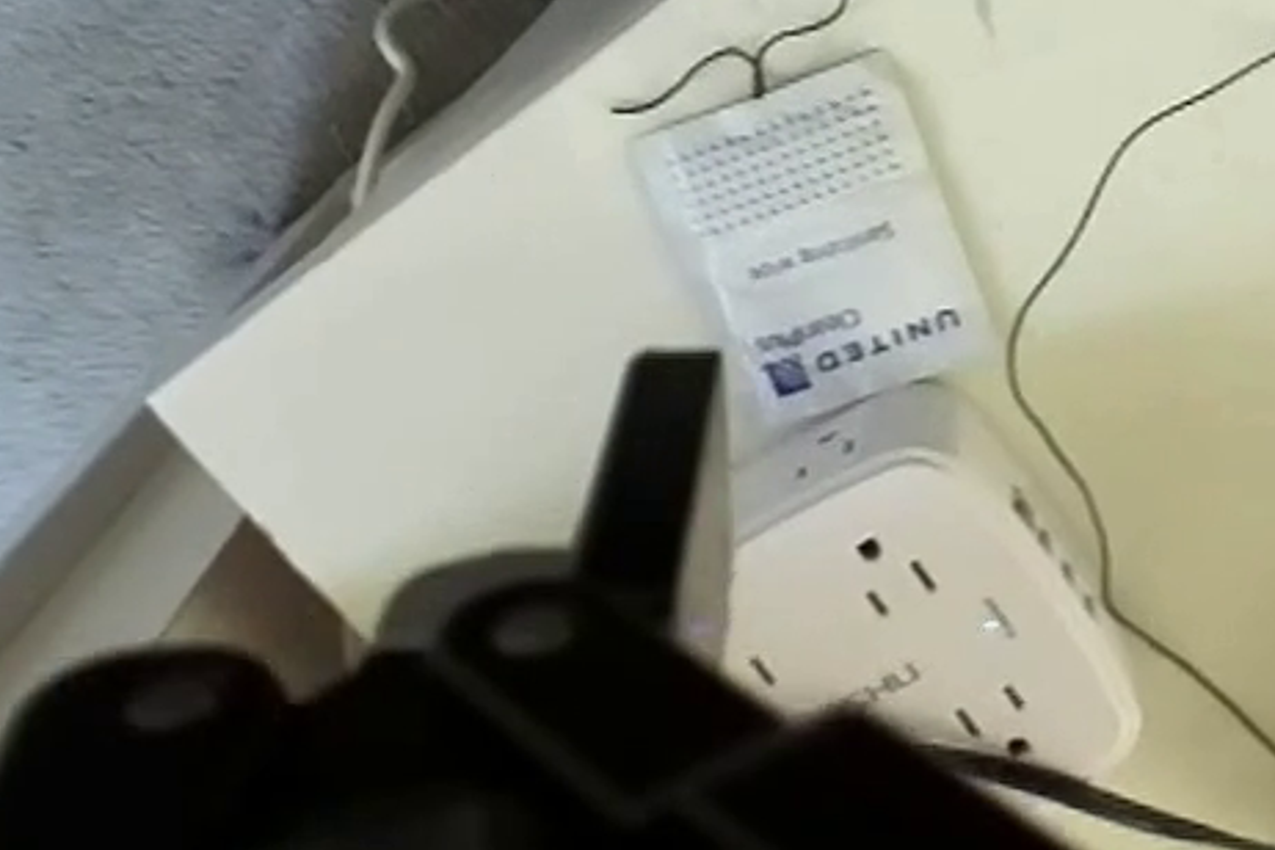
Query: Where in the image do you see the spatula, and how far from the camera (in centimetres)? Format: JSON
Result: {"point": null, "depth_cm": null}
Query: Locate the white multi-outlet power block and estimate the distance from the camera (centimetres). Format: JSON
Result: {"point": [931, 608], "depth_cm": 46.5}
